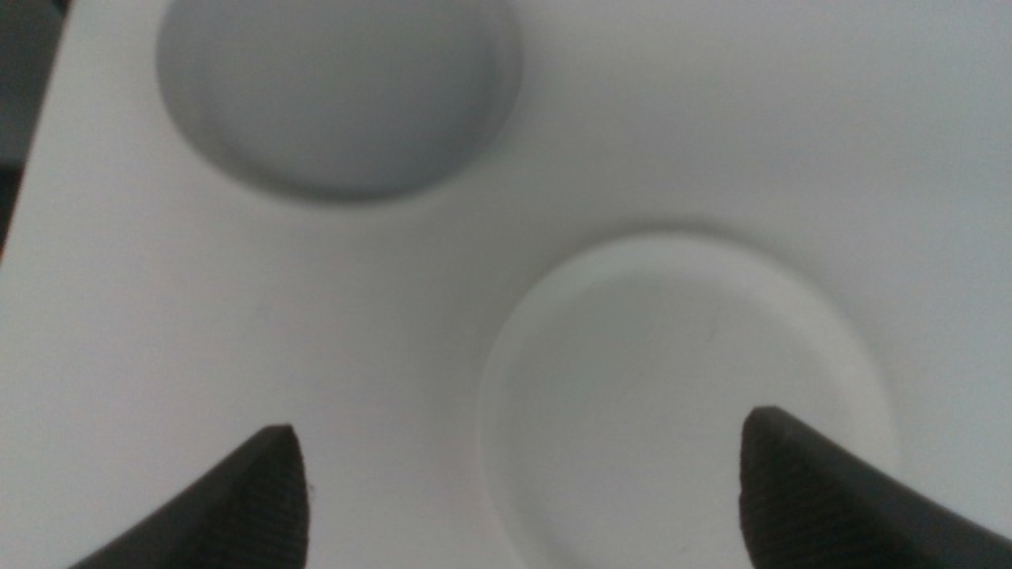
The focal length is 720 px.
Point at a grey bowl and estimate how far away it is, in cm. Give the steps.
Location: (337, 87)
Edge pixels: (165, 101), (513, 101)
Apparent span = 513 - 165 = 348 px
Physical span ~ 18.1 cm
Distance from the camera = focal length * physical span / apparent span = 720 * 18.1 / 348 = 37.4 cm
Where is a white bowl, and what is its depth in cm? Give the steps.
Location: (680, 394)
Edge pixels: (483, 400), (887, 400)
Apparent span = 887 - 483 = 404 px
Physical span ~ 19.8 cm
Distance from the camera = focal length * physical span / apparent span = 720 * 19.8 / 404 = 35.3 cm
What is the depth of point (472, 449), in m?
0.331
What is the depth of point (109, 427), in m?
0.322
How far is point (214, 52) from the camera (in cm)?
38.9
